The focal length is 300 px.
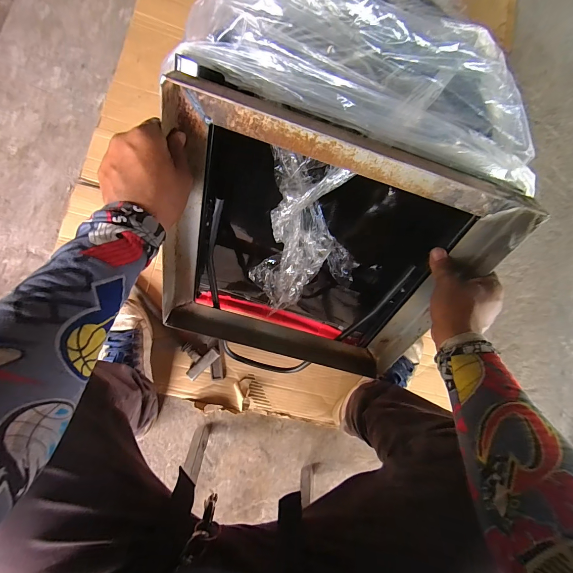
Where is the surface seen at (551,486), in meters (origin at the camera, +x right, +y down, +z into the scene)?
(0.180, 0.136, 0.203)

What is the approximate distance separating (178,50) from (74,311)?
0.31 m

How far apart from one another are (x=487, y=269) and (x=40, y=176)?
0.91 metres

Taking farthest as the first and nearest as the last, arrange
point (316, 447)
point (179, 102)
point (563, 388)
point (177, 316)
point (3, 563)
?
point (563, 388) > point (316, 447) > point (177, 316) > point (179, 102) > point (3, 563)

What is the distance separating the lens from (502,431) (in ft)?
0.79

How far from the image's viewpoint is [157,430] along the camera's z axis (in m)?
0.66

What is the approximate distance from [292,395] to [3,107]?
0.95 metres

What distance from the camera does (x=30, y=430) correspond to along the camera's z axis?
178mm

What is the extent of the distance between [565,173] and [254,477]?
1244 millimetres

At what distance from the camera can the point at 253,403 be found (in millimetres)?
696

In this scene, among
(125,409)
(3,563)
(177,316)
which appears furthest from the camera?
(177,316)

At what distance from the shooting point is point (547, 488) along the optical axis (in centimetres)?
20.4

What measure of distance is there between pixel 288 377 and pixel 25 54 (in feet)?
3.24

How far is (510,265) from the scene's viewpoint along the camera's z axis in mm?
817

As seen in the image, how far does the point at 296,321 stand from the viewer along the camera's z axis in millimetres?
662

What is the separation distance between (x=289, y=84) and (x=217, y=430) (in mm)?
671

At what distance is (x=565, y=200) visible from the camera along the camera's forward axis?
90.6cm

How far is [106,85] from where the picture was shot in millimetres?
742

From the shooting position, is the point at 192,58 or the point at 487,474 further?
the point at 192,58

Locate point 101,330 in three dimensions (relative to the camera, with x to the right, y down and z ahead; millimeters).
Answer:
(-142, 34, 229)

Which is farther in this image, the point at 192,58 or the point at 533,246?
the point at 533,246

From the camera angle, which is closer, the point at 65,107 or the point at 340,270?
the point at 340,270

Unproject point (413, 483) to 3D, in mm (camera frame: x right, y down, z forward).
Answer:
(130, 202, 306)
